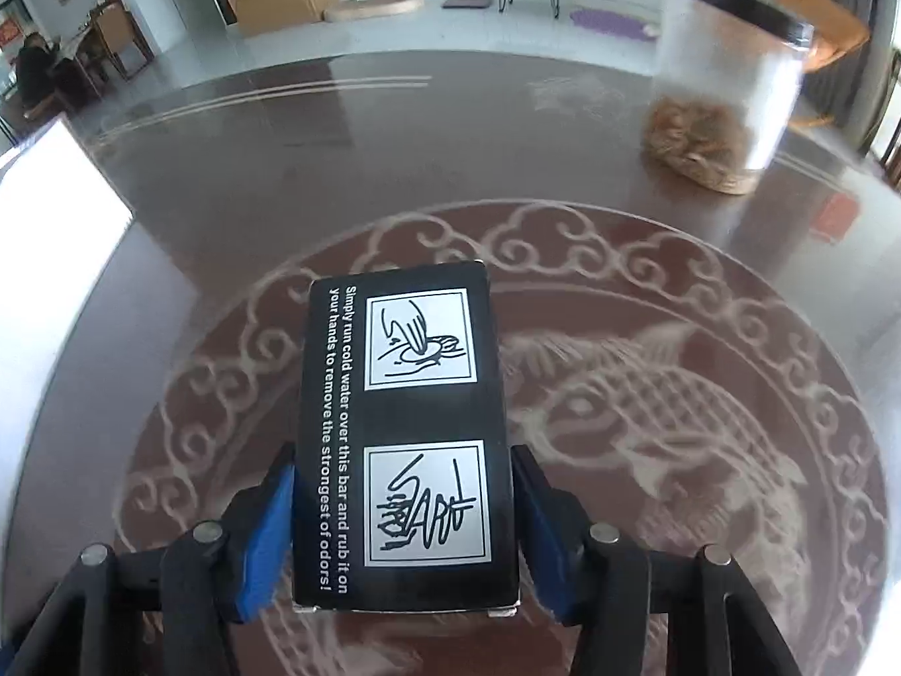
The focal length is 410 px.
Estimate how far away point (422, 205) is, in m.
0.188
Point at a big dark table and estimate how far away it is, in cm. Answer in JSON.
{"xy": [277, 112], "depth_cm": 27.2}
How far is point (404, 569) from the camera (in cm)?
9.3
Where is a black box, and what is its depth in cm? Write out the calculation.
Position in the image: (402, 423)
Edge pixels: (297, 440), (507, 436)
Span in pixels = sqrt((507 - 297)^2 + (440 - 436)^2) = 210 px
True span: about 5.9 cm
Distance from the camera = focal length * true span / span in pixels = 410 * 5.9 / 210 = 11.5 cm
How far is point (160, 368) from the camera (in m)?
0.172
